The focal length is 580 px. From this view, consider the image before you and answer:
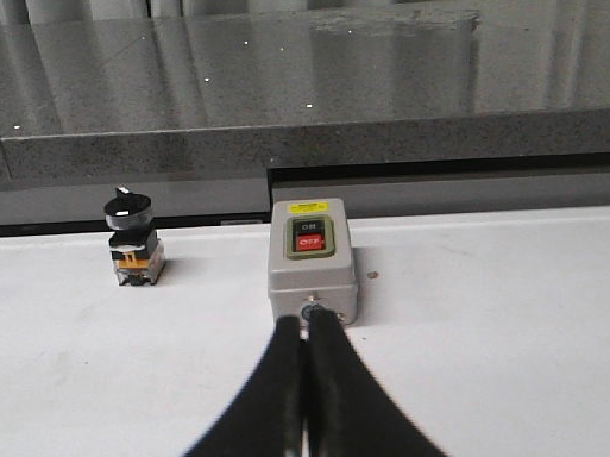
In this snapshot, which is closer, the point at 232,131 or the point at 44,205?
the point at 232,131

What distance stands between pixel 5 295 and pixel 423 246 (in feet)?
1.092

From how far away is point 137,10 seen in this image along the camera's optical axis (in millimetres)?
1018

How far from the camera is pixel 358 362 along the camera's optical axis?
9.4 centimetres

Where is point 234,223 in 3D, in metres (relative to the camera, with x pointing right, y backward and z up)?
(-0.065, -0.544, 0.005)

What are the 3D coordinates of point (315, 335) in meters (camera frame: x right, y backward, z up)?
(0.002, -0.102, -0.018)

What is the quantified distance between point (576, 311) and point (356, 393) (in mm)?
365

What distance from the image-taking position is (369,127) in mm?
482

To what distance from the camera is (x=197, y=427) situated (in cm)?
33.7

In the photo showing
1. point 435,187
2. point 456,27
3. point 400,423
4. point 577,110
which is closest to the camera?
point 400,423

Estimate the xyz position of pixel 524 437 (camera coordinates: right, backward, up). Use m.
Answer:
(0.115, -0.315, -0.109)

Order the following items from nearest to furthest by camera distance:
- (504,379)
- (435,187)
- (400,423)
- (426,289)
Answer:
1. (400,423)
2. (504,379)
3. (426,289)
4. (435,187)

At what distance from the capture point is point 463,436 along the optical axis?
319 millimetres

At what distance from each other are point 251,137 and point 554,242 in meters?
0.262

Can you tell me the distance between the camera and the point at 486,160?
52.0 centimetres

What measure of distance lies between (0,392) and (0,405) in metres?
0.012

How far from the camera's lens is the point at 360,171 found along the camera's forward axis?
52.8 centimetres

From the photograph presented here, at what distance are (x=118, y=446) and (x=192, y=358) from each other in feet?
0.239

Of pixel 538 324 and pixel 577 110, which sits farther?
pixel 577 110

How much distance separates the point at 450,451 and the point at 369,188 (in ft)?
0.866

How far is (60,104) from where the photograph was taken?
573mm

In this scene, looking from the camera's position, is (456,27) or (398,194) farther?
(456,27)

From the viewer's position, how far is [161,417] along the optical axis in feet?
1.131
